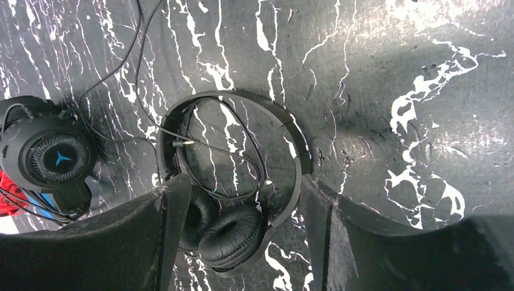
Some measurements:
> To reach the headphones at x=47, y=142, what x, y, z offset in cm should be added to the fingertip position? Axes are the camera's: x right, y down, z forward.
-24.4, -2.5, 16.2
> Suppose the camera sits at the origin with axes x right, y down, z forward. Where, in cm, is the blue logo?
-24.6, 1.2, 32.7
